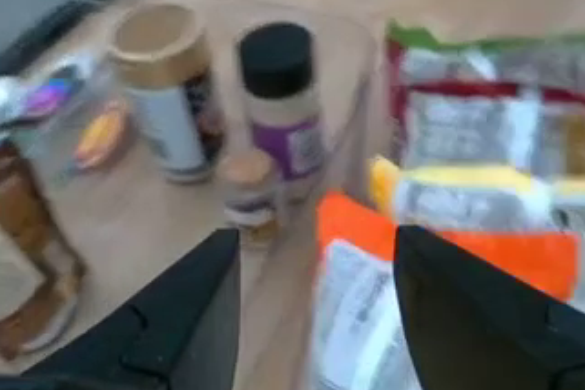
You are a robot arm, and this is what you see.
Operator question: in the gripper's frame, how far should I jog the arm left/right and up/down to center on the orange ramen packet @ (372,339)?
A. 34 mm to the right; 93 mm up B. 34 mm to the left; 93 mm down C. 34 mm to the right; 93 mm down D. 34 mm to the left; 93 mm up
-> C
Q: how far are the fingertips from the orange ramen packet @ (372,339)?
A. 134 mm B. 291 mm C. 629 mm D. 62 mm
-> A
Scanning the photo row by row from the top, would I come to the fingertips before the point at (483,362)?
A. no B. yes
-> B
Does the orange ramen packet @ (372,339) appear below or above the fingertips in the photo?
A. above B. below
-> B
